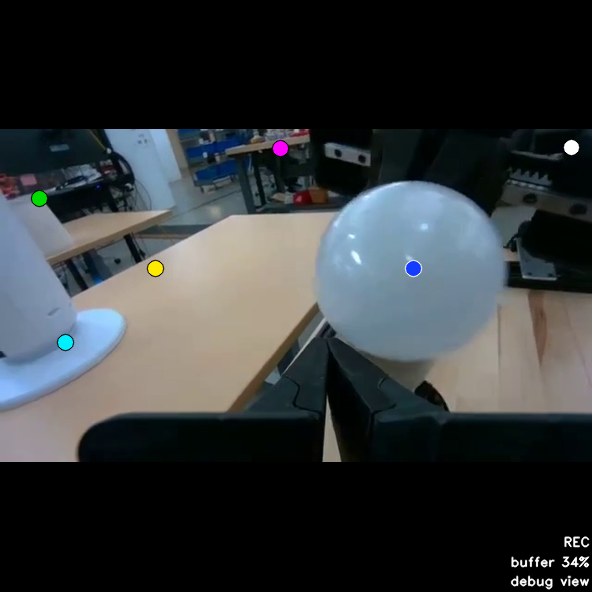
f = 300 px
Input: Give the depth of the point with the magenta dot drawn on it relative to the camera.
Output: around 276.3 cm
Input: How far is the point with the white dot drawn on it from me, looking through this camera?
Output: around 13.5 cm
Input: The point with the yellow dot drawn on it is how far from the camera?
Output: around 96.5 cm
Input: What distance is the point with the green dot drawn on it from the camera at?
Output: around 112.7 cm
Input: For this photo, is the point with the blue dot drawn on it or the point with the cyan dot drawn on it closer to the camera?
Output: the point with the blue dot drawn on it
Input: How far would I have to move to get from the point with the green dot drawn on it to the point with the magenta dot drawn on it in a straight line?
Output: around 208.8 cm
